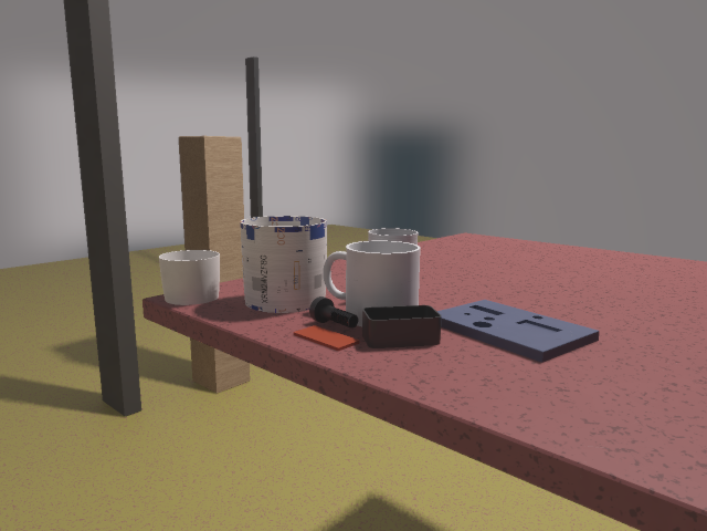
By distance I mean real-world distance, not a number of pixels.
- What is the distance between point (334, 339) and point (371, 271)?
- about 0.090 m
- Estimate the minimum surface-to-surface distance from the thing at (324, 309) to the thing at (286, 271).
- about 0.042 m
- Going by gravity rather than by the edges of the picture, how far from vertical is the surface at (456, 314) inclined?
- about 90°
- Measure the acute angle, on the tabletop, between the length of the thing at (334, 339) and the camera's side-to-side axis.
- about 43°
